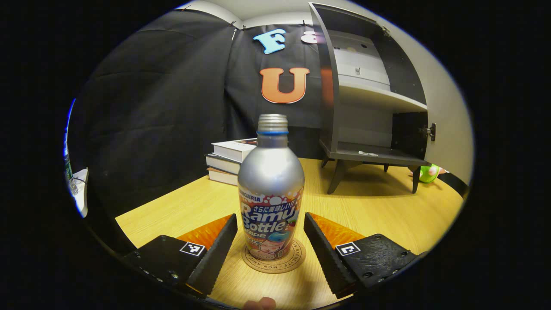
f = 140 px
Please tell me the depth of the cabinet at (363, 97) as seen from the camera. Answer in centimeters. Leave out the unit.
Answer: 32.2
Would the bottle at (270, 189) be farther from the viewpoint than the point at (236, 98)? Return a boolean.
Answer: False
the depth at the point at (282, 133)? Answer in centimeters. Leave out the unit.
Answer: 11.0
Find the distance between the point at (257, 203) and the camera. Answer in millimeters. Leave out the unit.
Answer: 105
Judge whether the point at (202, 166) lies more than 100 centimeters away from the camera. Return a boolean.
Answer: False
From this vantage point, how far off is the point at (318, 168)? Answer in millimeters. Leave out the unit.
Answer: 579
